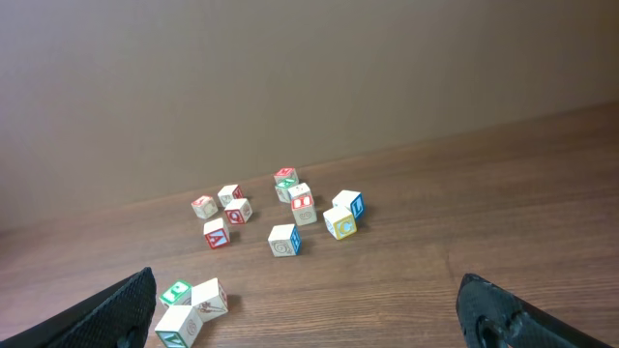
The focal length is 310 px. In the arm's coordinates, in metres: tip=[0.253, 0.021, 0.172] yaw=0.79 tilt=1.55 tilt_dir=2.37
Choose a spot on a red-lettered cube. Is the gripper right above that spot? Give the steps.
Red-lettered cube: at (216, 227)
Where the gripper would land: below the image
Gap right in the image: about -0.182 m
Gap up in the image: about 0.308 m
Image right, in the arm's axes = (cos(yaw), sin(yaw)) = (cos(0.79), sin(0.79)) = (0.704, 0.710)
Image up, in the arm's axes = (-sin(yaw), cos(yaw)) = (-0.710, 0.704)
Move = gap right * image right + gap up * image up = -0.182 * (0.704, 0.710) + 0.308 * (-0.710, 0.704) = (-0.347, 0.088) m
New position = tip + move = (0.253, 0.021) + (-0.347, 0.088) = (-0.094, 0.109) m
Length of the move = sqrt((-0.347)^2 + 0.088^2) = 0.358 m
Lined up (within 0.02 m)? 0.358 >= 0.02, so no
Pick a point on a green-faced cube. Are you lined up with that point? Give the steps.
Green-faced cube: at (177, 295)
Where the gripper would land: below the image
Gap right in the image: about -0.193 m
Gap up in the image: about 0.183 m
Image right, in the arm's axes = (cos(yaw), sin(yaw)) = (cos(0.79), sin(0.79)) = (0.704, 0.710)
Image up, in the arm's axes = (-sin(yaw), cos(yaw)) = (-0.710, 0.704)
Move = gap right * image right + gap up * image up = -0.193 * (0.704, 0.710) + 0.183 * (-0.710, 0.704) = (-0.266, -0.008) m
New position = tip + move = (0.253, 0.021) + (-0.266, -0.008) = (-0.013, 0.013) m
Length of the move = sqrt((-0.266)^2 + (-0.008)^2) = 0.266 m
Lined up (within 0.02 m)? 0.266 >= 0.02, so no
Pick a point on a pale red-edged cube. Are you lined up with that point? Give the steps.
Pale red-edged cube: at (237, 211)
Where the gripper would land: below the image
Gap right in the image: about -0.162 m
Gap up in the image: about 0.354 m
Image right, in the arm's axes = (cos(yaw), sin(yaw)) = (cos(0.79), sin(0.79)) = (0.704, 0.710)
Image up, in the arm's axes = (-sin(yaw), cos(yaw)) = (-0.710, 0.704)
Move = gap right * image right + gap up * image up = -0.162 * (0.704, 0.710) + 0.354 * (-0.710, 0.704) = (-0.365, 0.134) m
New position = tip + move = (0.253, 0.021) + (-0.365, 0.134) = (-0.112, 0.155) m
Length of the move = sqrt((-0.365)^2 + 0.134^2) = 0.389 m
Lined up (within 0.02 m)? 0.389 >= 0.02, so no
